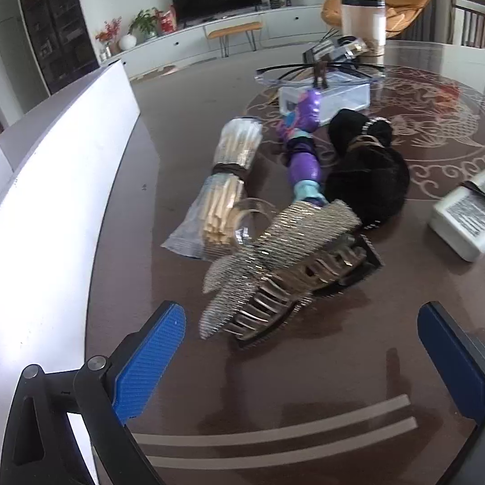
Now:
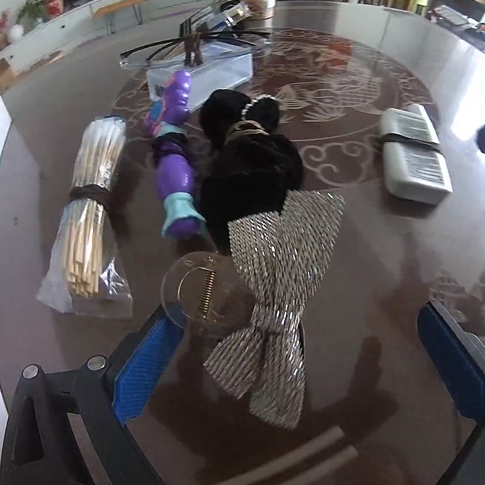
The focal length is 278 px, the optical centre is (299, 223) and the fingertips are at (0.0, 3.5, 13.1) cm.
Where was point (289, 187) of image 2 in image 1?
[399, 190]
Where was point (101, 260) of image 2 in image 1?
[237, 220]
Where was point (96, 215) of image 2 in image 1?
[237, 186]
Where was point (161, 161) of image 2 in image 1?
[293, 157]
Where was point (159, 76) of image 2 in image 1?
[290, 93]
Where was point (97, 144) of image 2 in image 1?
[239, 135]
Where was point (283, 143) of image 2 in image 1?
[396, 156]
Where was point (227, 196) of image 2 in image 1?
[348, 188]
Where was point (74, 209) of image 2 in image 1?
[218, 178]
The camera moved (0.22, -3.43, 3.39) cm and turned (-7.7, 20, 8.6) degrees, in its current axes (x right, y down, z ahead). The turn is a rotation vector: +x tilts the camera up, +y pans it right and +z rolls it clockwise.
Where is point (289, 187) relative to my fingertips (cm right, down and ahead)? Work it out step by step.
Match in image 1: (399, 190)
Lens distortion: too large to triangulate
Depth by eye ≈ 15.6 cm
Right of the camera = (x - centre x) × depth / focal length = (289 - 299) × 15.6 / 278 = -0.6 cm
Down from the camera = (y - centre y) × depth / focal length = (187 - 223) × 15.6 / 278 = -2.0 cm
Offset = (right, down, depth) - fingertips = (-0.6, -2.0, 15.6) - (0.0, 3.5, 13.1) = (-0.6, -5.5, 2.5) cm
Between the fingers? no
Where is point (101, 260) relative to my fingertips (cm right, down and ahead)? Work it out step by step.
Match in image 1: (237, 220)
Lens distortion: too large to triangulate
Depth by eye ≈ 12.7 cm
Right of the camera ≈ -11.2 cm
Down from the camera ≈ 2.0 cm
Offset = (right, down, depth) - fingertips = (-11.2, 2.0, 12.7) - (0.0, 3.5, 13.1) = (-11.2, -1.5, -0.4) cm
Between the fingers? no
